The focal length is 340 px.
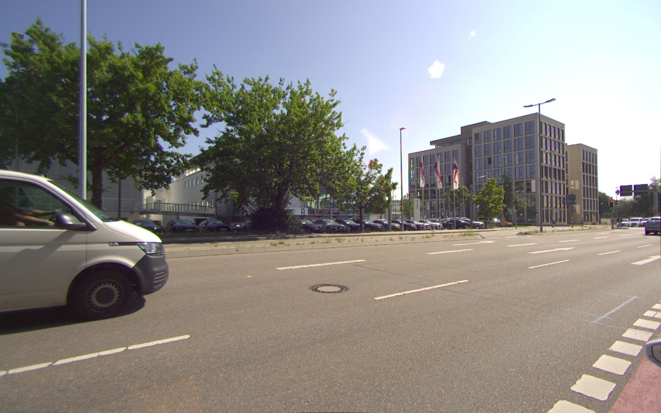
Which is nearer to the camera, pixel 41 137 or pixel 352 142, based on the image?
pixel 41 137

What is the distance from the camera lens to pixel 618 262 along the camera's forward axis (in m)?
10.2

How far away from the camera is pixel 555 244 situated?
606 inches

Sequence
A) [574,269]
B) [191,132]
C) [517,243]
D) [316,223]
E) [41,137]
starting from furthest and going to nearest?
[316,223]
[191,132]
[41,137]
[517,243]
[574,269]

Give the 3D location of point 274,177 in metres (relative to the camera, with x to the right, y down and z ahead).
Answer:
(-4.45, -2.27, 25.65)

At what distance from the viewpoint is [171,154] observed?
72.0 feet

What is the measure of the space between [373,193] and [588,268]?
24588 mm

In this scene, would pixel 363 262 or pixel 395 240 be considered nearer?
pixel 363 262

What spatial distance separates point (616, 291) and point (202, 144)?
23726 mm

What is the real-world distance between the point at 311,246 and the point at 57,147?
57.4ft

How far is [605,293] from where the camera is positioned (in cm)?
634

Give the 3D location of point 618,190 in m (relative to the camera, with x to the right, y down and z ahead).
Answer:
(49.34, -3.09, 58.53)

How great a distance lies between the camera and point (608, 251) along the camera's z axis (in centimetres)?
1313

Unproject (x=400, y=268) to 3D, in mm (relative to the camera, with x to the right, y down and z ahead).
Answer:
(1701, 1432, 8508)

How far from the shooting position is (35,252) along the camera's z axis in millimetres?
4144

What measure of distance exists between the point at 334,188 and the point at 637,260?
2080cm

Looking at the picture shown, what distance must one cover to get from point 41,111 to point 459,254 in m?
19.1

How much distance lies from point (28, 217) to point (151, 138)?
14.8 m

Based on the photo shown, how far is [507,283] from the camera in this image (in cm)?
699

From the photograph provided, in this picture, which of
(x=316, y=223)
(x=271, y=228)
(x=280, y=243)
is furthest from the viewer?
(x=316, y=223)

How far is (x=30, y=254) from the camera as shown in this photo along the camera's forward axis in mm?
4110

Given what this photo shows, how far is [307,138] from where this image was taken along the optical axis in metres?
23.7

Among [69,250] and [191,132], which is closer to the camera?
[69,250]
